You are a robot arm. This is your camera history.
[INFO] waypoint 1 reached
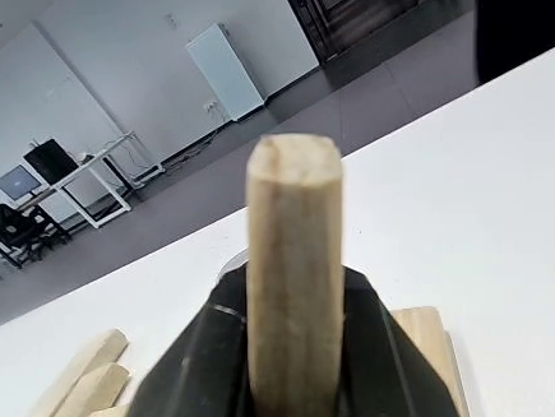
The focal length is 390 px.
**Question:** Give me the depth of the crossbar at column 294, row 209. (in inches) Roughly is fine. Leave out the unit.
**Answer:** 2

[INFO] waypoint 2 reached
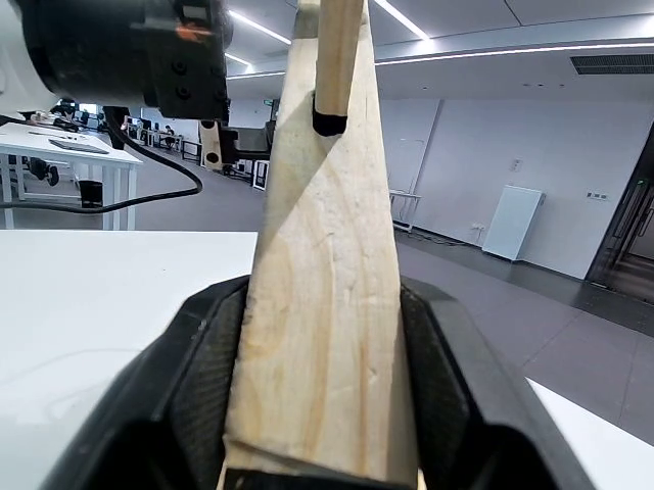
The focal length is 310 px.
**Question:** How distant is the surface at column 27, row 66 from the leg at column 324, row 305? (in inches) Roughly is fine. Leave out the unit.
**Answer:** 7

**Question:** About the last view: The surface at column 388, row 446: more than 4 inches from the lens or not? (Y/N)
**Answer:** N

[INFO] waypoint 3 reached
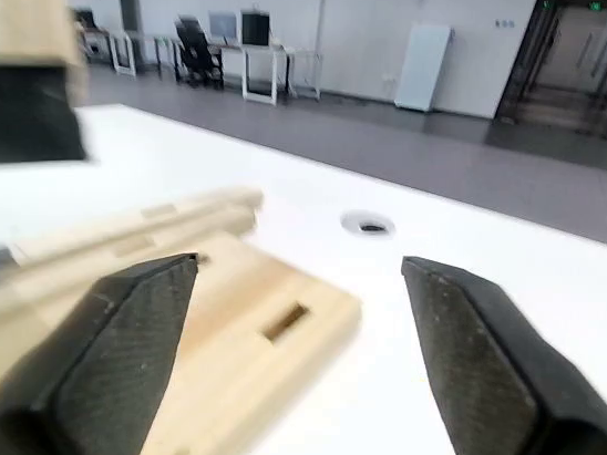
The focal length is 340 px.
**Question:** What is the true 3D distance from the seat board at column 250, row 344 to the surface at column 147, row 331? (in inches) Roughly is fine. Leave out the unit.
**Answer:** 4

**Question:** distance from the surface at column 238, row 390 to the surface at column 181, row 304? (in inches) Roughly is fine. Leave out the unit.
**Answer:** 3

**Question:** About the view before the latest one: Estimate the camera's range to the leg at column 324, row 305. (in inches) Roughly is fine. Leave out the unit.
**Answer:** 3

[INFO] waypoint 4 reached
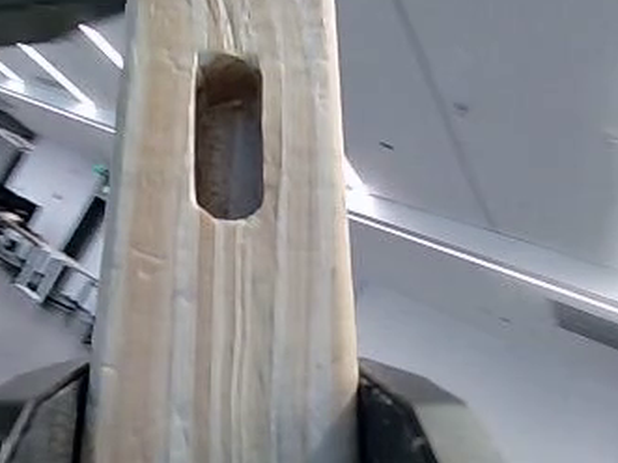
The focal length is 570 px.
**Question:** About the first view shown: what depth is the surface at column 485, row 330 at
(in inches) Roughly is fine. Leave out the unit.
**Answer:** 6

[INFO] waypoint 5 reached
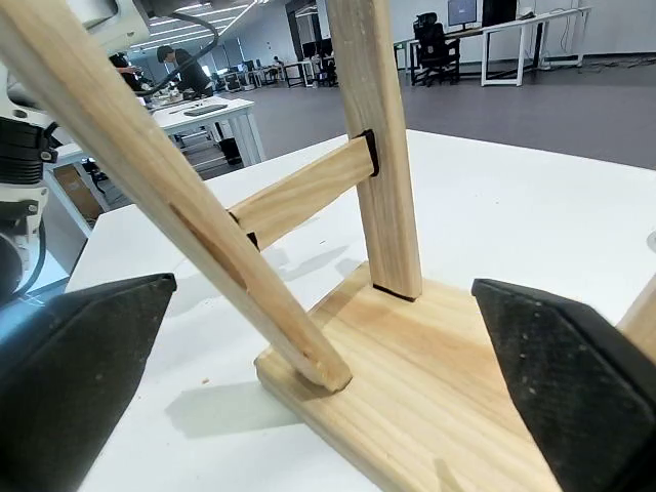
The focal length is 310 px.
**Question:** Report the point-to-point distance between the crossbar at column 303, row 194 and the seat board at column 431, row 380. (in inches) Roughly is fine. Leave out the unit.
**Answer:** 5

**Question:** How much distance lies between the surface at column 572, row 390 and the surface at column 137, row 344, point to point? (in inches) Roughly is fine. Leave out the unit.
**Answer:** 4

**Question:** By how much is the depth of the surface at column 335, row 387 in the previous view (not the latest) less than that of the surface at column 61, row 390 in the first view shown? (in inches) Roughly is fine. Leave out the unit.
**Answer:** 7

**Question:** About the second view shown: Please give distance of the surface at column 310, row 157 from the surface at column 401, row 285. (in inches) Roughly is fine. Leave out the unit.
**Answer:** 2

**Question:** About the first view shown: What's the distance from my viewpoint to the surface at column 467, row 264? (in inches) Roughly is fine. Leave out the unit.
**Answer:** 8

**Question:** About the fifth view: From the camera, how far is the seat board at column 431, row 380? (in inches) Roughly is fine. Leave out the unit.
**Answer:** 7

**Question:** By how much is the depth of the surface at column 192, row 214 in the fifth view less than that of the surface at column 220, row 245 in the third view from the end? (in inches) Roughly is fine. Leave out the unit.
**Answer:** 5

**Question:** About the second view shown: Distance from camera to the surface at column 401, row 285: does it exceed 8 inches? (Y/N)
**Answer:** N

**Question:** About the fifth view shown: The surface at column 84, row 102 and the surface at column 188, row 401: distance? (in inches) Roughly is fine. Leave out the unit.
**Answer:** 8

